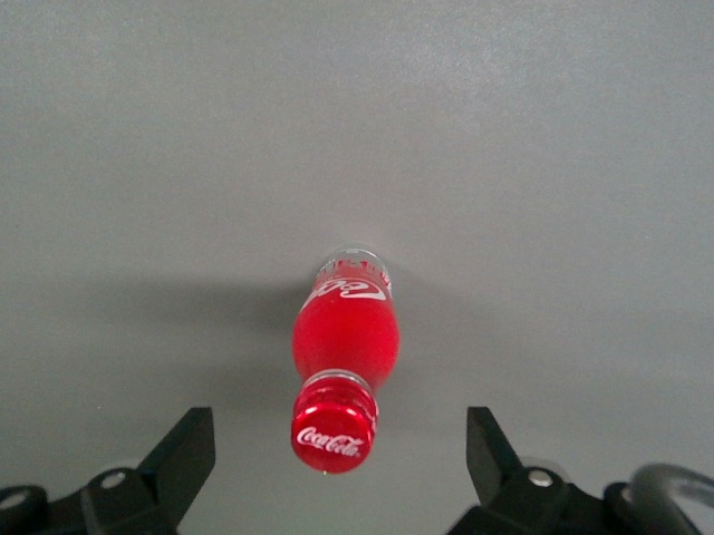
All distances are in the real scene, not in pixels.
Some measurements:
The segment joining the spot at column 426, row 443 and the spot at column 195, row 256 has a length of 8.9 inches.
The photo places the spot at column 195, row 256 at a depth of 11.9 inches.
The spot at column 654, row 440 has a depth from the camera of 13.5 inches.
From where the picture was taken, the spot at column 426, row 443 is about 13.3 inches away.
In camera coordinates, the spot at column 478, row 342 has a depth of 12.6 inches.
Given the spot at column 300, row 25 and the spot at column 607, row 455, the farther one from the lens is the spot at column 607, row 455.
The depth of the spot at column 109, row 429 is 13.0 inches.
